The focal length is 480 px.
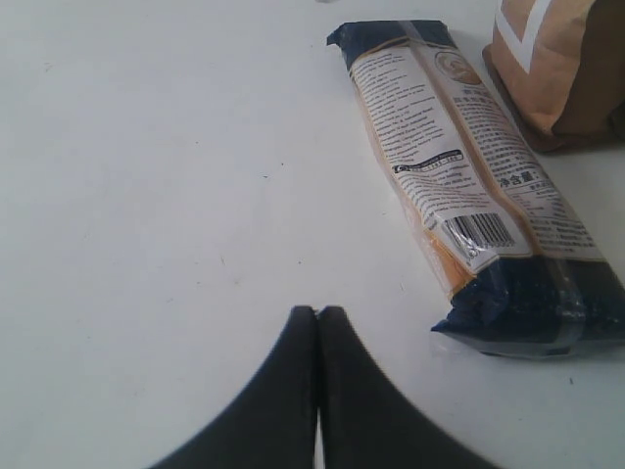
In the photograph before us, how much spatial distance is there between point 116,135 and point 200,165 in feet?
0.256

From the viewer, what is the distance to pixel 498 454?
8.24 inches

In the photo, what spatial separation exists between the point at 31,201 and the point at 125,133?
0.256 feet

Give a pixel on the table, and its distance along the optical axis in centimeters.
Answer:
[147, 194], 31.7 centimeters

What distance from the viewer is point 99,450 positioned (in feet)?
0.749

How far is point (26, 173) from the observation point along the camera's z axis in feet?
1.117

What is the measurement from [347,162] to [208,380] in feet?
0.518

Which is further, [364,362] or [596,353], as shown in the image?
[596,353]

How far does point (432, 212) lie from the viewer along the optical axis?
0.810 feet

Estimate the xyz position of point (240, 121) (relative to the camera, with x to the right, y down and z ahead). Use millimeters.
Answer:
(-52, -82, 347)

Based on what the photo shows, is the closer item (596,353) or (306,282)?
(596,353)

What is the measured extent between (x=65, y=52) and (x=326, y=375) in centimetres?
44.7

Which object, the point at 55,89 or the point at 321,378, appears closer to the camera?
the point at 321,378

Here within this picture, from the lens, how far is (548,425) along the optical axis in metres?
0.213

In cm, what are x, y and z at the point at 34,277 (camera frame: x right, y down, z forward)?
(-16.4, 2.5, 28.8)

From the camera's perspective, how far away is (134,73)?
39.5cm

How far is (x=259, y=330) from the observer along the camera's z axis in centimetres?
25.4

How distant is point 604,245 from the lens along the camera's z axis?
0.250 metres
